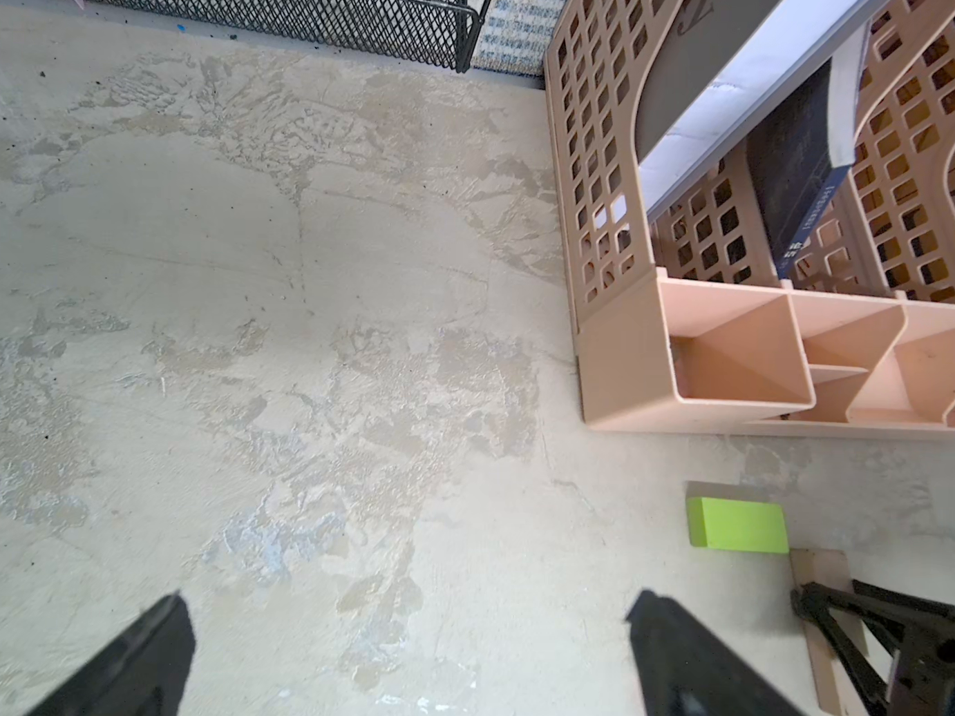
- How far does the camera sit from the short lime-green block?
A. 0.298 m
B. 0.137 m
C. 0.063 m
D. 0.651 m
- A
- What is the length of the short lime-green block at its widest or tallest, whichever is longer?
A. 0.033 m
B. 0.063 m
C. 0.119 m
D. 0.018 m
- B
